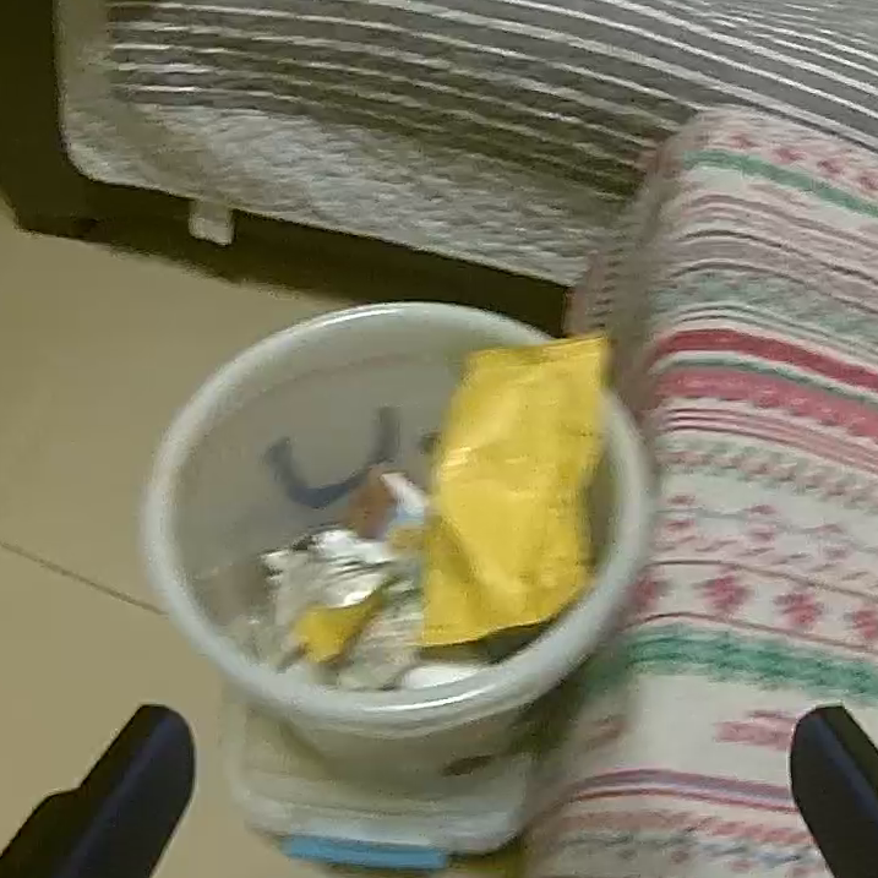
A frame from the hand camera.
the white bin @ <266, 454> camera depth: 33.8 cm
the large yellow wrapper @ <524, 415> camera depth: 28.5 cm
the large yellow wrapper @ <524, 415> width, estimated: 5.6 cm
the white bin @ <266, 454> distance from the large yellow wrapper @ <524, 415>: 12.9 cm
